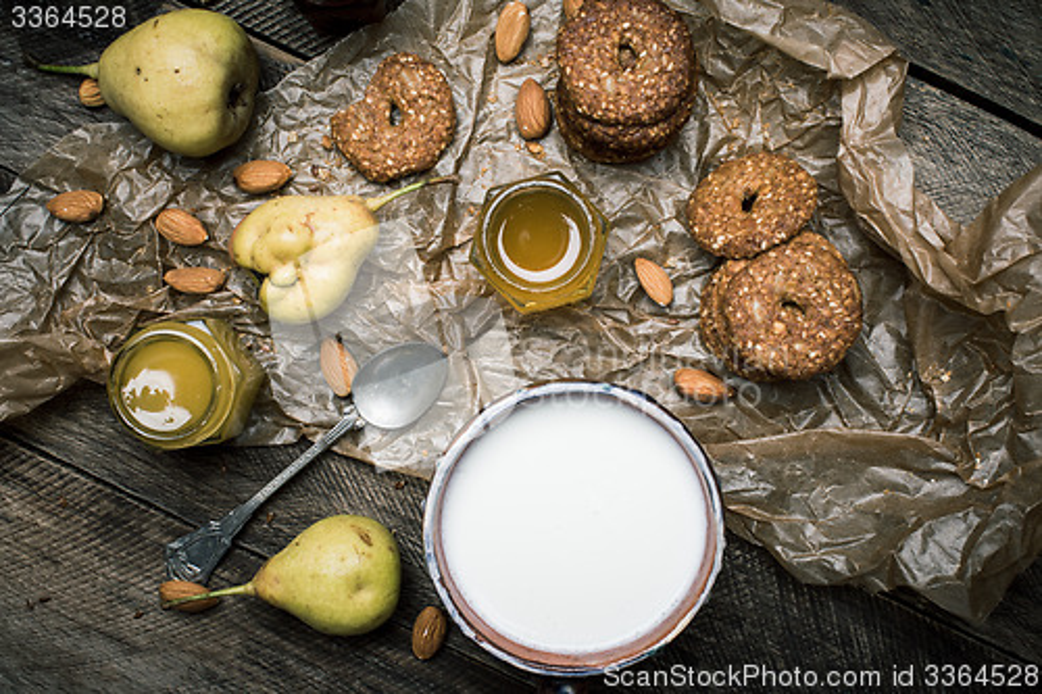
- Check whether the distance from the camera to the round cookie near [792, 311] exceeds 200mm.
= yes
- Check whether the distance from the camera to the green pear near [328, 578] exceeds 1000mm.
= no
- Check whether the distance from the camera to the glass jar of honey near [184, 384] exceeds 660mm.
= no
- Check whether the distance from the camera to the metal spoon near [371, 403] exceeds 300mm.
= yes
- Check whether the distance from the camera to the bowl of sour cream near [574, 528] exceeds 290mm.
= yes
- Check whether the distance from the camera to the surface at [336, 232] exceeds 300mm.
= yes
